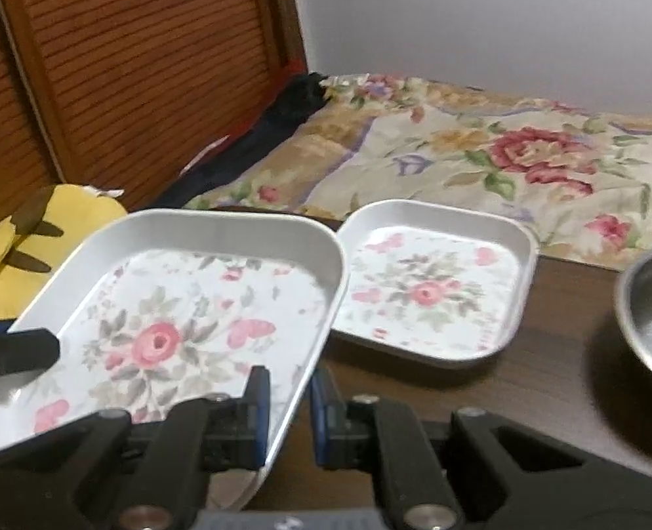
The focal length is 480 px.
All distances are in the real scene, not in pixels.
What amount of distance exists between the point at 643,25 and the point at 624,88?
0.284 metres

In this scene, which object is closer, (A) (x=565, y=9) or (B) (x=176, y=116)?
(B) (x=176, y=116)

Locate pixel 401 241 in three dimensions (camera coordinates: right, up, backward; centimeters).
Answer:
(5.9, 1.8, -37.8)

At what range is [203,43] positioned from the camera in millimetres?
1003

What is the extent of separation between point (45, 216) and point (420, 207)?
1.847ft

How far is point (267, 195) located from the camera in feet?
3.043

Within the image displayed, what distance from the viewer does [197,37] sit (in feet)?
3.208

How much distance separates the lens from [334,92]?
124.3 centimetres

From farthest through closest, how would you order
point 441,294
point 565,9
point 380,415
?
point 565,9 > point 441,294 > point 380,415

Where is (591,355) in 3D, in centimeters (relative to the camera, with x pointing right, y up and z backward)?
(16.5, -5.6, -26.6)

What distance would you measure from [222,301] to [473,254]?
0.756 feet

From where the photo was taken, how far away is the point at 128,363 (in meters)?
0.166

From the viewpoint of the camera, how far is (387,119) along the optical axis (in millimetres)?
1170

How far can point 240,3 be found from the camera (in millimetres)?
1069

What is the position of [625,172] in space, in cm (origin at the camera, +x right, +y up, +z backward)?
(65.9, 20.0, -90.8)

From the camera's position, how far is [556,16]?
1574mm

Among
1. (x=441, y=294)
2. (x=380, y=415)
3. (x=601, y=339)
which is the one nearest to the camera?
(x=380, y=415)

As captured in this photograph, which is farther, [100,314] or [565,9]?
[565,9]

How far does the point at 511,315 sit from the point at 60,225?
625 mm

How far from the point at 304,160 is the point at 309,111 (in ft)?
0.745

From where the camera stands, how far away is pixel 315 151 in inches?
41.68

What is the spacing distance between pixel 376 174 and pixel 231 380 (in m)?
0.882
